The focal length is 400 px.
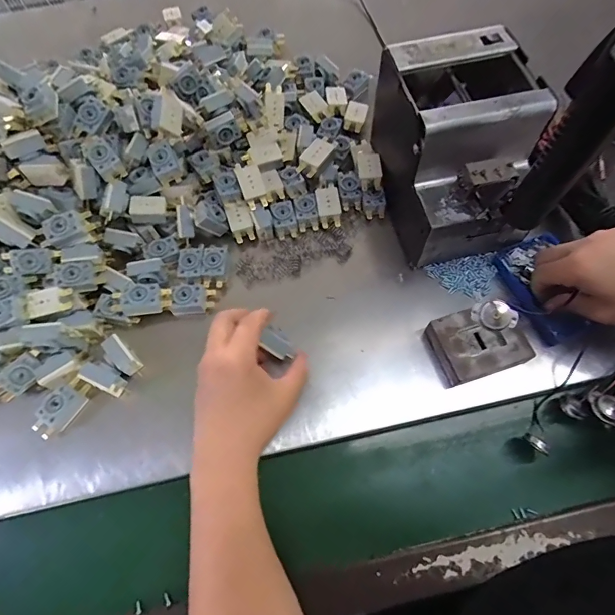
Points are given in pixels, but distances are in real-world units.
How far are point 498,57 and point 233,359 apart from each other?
0.385 m

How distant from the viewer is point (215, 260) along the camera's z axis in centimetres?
44.5

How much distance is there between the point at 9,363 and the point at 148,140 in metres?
0.284

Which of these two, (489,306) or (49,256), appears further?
(49,256)

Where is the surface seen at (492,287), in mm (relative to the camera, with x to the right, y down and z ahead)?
(201, -22, 430)

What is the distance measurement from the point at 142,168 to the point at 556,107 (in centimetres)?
42.5

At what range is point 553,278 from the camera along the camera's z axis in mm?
369

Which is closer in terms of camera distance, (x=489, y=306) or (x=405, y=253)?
(x=489, y=306)

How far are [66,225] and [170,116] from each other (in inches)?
6.46

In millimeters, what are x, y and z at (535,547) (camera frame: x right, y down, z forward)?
(201, 212, 349)

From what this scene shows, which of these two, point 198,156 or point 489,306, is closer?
point 489,306

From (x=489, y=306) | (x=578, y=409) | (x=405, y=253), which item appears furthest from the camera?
(x=405, y=253)

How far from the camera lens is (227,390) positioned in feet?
1.070

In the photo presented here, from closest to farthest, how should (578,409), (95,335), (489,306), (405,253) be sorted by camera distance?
(489,306)
(578,409)
(95,335)
(405,253)

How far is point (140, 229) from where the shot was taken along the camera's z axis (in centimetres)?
46.2

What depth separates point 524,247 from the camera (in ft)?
1.459

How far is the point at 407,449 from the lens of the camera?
0.388m

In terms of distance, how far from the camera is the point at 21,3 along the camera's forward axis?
1.737 m

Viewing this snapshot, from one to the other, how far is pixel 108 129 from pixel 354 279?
33.8 centimetres

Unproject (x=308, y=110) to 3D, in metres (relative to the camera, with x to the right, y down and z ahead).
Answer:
(0.002, -0.267, 0.534)

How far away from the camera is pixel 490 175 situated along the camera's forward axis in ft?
1.209

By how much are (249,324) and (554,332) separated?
31.2 centimetres

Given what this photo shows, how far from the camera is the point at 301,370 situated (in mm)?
375
